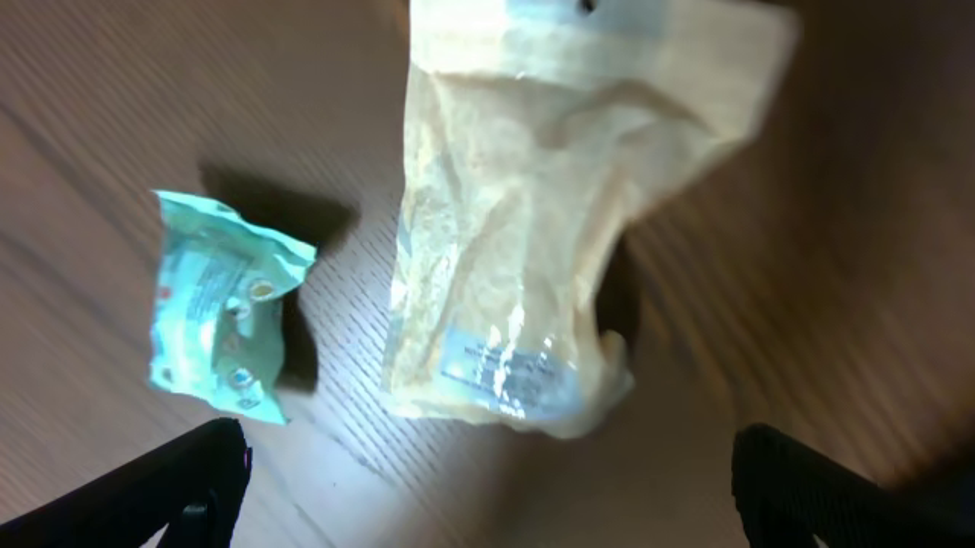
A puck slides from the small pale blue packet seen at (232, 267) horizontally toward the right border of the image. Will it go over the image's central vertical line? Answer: Yes
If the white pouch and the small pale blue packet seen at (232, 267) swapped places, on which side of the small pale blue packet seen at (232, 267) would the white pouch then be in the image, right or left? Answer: Left
